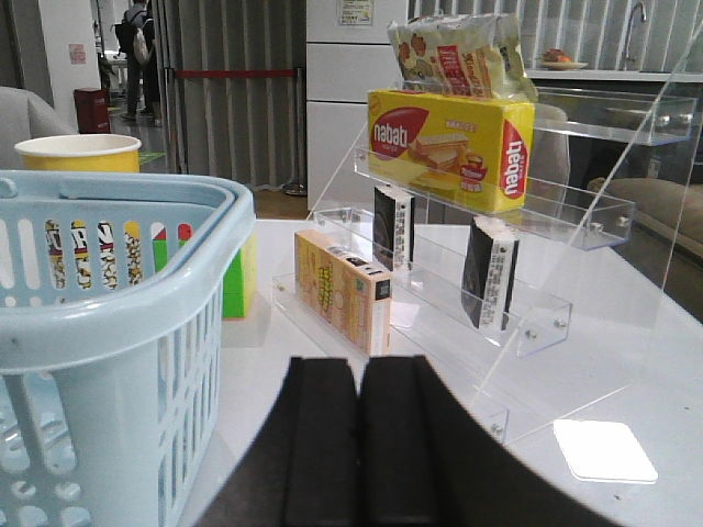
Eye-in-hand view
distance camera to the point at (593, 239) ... 393 millimetres
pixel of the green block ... (236, 281)
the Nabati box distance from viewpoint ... 491 millimetres
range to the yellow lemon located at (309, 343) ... not visible
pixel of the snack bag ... (455, 51)
